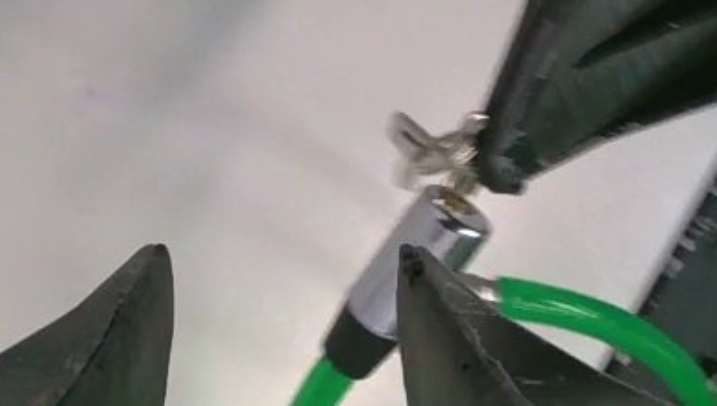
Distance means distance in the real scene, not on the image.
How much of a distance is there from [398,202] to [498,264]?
5.7 centimetres

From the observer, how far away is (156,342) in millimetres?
127

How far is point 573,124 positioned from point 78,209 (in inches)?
7.33

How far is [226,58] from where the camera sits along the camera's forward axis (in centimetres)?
31.8

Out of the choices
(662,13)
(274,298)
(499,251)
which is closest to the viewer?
(662,13)

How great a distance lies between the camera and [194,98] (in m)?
0.313

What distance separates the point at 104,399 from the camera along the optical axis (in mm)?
91

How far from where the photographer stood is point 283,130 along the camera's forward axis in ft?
1.072

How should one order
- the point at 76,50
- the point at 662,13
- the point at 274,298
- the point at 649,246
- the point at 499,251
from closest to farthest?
the point at 662,13
the point at 76,50
the point at 274,298
the point at 499,251
the point at 649,246

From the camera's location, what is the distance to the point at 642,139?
1.307ft

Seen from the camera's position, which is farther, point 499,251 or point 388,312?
point 499,251

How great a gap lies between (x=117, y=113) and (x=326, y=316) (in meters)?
0.119

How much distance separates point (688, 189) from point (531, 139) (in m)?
0.242

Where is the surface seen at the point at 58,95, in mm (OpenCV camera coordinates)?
(-114, -41, 292)

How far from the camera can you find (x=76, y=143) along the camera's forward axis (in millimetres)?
294

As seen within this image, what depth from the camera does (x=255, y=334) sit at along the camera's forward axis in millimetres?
321

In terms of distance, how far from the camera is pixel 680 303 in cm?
40.1

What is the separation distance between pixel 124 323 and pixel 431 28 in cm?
27.6

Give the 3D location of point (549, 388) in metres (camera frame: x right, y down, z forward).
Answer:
(0.019, 0.019, 0.084)

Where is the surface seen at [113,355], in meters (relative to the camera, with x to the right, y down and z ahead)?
(-0.030, 0.019, 0.096)

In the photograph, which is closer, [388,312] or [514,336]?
[514,336]

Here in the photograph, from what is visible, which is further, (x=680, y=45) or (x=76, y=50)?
(x=76, y=50)

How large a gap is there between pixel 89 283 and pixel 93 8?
10.6 centimetres
